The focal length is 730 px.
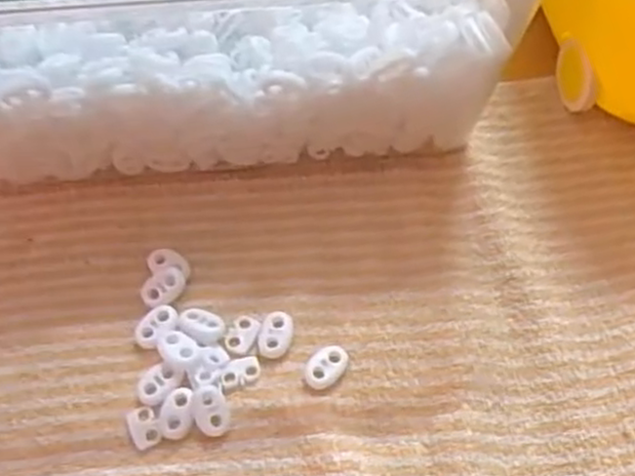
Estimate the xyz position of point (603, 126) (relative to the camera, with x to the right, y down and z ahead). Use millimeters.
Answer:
(158, -62, 396)

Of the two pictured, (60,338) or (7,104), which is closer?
(7,104)

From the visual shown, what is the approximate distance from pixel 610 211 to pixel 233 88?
200mm

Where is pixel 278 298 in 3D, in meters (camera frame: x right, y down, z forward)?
(-0.019, 0.030, 0.356)

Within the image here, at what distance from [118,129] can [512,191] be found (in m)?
0.200

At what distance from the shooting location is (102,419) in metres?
0.327

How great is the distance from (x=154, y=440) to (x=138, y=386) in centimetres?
2.6

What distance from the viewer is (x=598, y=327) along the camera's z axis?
1.123 feet

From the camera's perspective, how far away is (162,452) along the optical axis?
0.320m

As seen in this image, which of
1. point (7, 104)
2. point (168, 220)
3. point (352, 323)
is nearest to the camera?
point (7, 104)

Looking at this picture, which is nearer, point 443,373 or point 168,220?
point 443,373

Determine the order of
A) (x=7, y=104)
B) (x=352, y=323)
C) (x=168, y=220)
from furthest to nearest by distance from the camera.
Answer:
(x=168, y=220), (x=352, y=323), (x=7, y=104)

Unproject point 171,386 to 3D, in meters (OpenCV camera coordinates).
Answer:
(-0.066, 0.067, 0.330)

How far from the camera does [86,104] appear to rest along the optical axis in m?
0.320

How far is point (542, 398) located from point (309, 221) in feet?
0.473

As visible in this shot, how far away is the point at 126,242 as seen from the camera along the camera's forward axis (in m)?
0.376

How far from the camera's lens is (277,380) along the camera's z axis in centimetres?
33.4

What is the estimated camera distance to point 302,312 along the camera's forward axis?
35.1 centimetres

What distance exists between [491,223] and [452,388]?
0.296 feet

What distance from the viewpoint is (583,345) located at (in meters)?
0.337

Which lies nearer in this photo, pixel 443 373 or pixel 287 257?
pixel 443 373

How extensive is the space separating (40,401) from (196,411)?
0.073 meters

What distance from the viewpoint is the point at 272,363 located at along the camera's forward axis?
0.338 metres
